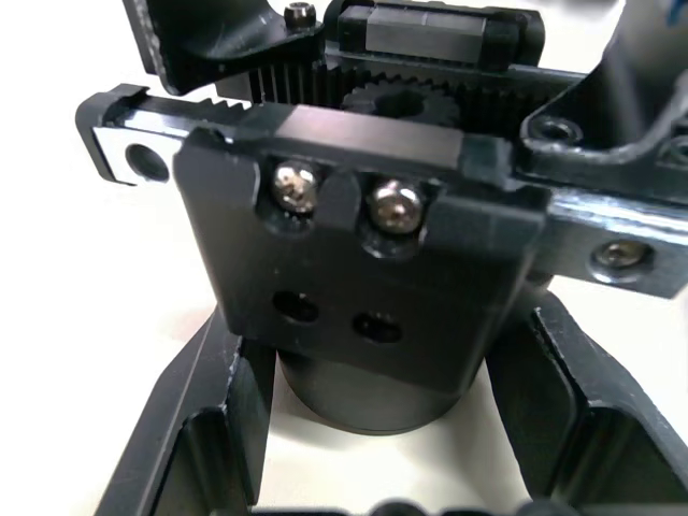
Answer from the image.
Input: Given the point at 190,395 and the point at 87,358, return the one farther from the camera. Tell me briefly.
Output: the point at 87,358
Input: Along the viewing direction, how far away is the point at 522,400? Tell me briefly.
Output: The point at 522,400 sits about 6.9 cm away.
Input: Let me know the depth of the point at 511,27. Tell me briefly.
Output: It's roughly 6.1 cm from the lens.
Input: Is the point at 216,315 less than 5 cm away from where the picture was taken? Answer yes or no.
Output: no
Input: Camera-to-point at 176,126 range? Tell me briefly.
Output: 5.8 cm or so.
Input: What distance is there between the point at 511,27 and the point at 190,395? Tell me briefly.
Output: Estimated: 7.0 cm.
Input: I'm checking: the point at 216,454 further than 4 cm from the camera? Answer yes or no.
Output: yes
